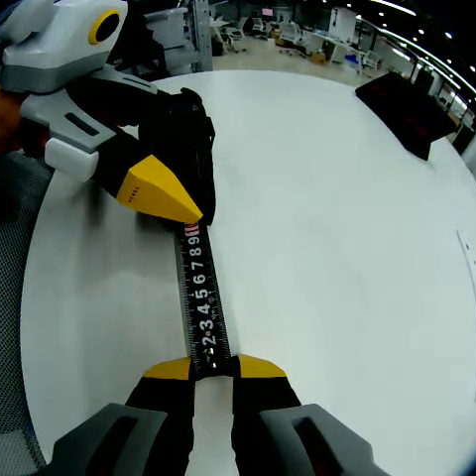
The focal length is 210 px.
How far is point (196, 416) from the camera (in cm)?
10.9
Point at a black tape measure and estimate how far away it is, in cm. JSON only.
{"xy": [202, 309], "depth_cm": 11.8}
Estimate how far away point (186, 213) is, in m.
0.121
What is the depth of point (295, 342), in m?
0.128
